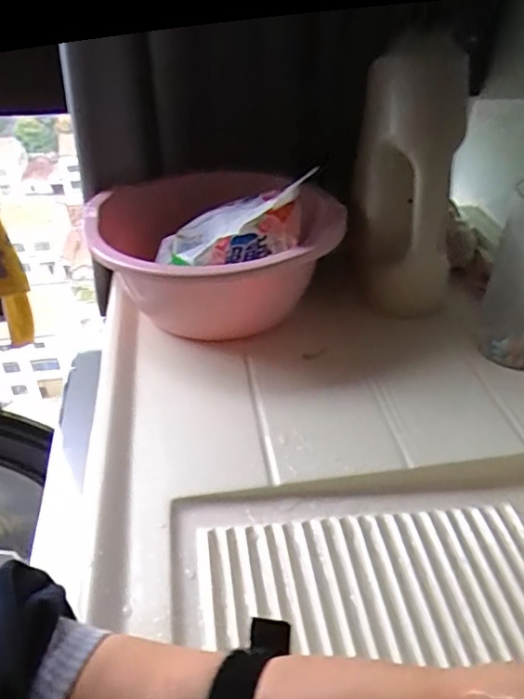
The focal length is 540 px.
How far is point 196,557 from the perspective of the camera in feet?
1.562

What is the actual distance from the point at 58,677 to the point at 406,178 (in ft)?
1.919

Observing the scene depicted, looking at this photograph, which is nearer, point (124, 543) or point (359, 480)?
point (124, 543)

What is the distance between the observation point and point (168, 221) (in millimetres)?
865

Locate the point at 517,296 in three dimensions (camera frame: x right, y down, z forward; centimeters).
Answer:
(30.1, -6.3, 63.6)

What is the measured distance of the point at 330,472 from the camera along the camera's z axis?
0.536 metres

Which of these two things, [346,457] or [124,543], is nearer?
[124,543]

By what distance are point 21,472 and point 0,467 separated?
1.39 inches

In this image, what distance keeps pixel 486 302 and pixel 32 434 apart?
0.725 meters

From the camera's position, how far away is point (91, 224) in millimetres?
740

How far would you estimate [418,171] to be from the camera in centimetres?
60.9

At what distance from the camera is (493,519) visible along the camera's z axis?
1.689ft

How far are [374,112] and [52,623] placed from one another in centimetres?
61.6

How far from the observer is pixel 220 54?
529 millimetres

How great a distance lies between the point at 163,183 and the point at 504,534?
63.1 cm

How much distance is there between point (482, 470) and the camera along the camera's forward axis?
21.50 inches

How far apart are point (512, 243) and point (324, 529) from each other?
377 millimetres

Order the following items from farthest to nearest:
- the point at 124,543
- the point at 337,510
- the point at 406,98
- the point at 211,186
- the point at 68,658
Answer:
the point at 211,186
the point at 406,98
the point at 337,510
the point at 124,543
the point at 68,658

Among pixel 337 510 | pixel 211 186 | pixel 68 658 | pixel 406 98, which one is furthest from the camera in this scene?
pixel 211 186

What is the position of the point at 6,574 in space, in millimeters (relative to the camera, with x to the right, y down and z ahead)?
(-127, 112, 269)

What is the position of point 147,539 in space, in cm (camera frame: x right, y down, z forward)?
(-10.1, 16.8, 47.9)

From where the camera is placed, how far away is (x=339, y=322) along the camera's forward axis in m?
0.704

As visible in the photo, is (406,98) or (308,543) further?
(406,98)
